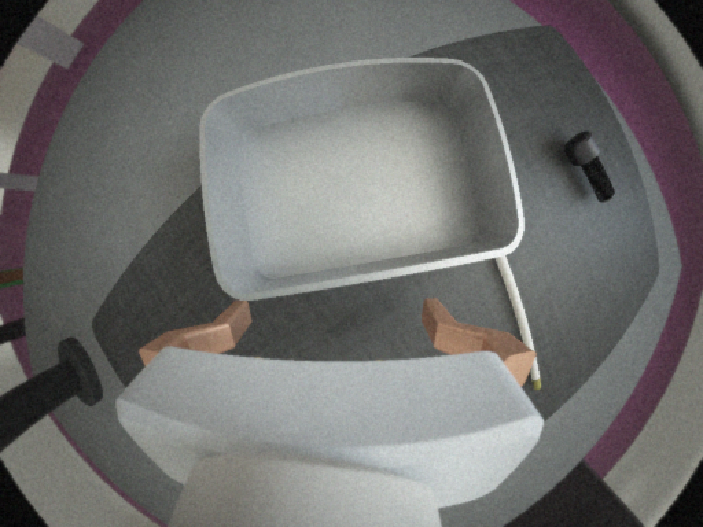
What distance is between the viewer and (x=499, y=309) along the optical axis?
0.486ft

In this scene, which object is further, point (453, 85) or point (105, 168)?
point (105, 168)

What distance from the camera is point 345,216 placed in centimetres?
14.0

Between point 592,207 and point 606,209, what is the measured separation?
26 millimetres

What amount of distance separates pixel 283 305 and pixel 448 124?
6.09 inches

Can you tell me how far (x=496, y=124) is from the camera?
0.307ft

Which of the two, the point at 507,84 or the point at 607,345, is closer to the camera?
the point at 507,84

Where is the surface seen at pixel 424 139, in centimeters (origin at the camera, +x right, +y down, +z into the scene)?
(4.5, -7.6, 13.4)

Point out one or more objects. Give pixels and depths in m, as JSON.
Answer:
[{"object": "tray", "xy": [354, 176], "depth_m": 0.137}, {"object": "bolt", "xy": [591, 164], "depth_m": 0.116}, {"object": "pen", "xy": [519, 314], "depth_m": 0.142}]

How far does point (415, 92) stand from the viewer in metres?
0.121

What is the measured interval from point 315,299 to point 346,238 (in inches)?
1.64

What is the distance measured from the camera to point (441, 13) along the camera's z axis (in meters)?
0.124

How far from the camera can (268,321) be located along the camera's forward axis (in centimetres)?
14.9

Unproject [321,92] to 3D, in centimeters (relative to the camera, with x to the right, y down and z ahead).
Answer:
(-1.6, -9.1, 11.1)

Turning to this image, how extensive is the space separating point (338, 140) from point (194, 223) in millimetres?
108

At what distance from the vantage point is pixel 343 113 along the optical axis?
0.133m

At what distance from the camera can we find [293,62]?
0.132 meters

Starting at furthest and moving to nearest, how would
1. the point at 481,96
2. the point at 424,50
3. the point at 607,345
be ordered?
the point at 607,345 > the point at 424,50 > the point at 481,96
